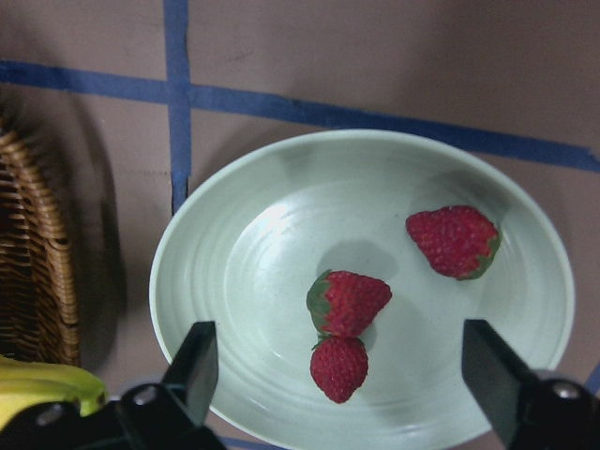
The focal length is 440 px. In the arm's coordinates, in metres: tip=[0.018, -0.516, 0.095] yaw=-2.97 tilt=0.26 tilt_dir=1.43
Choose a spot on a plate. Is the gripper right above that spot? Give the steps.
Plate: at (311, 203)
Where the gripper would land: (343, 252)
Gap right in the image ~ -0.014 m
Gap up in the image ~ 0.027 m
Image right, in the arm's axes = (cos(yaw), sin(yaw)) = (cos(-2.97), sin(-2.97)) = (-0.985, -0.171)
Image up, in the arm's axes = (-sin(yaw), cos(yaw)) = (0.171, -0.985)
Move = gap right * image right + gap up * image up = -0.014 * (-0.985, -0.171) + 0.027 * (0.171, -0.985) = (0.018, -0.024) m
Goal = tip + move = (0.018, -0.516) + (0.018, -0.024) = (0.036, -0.540) m
Distance to move = sqrt(0.018**2 + (-0.024)**2) = 0.030 m
Lined up (within 0.02 m)? 0.030 >= 0.02, so no
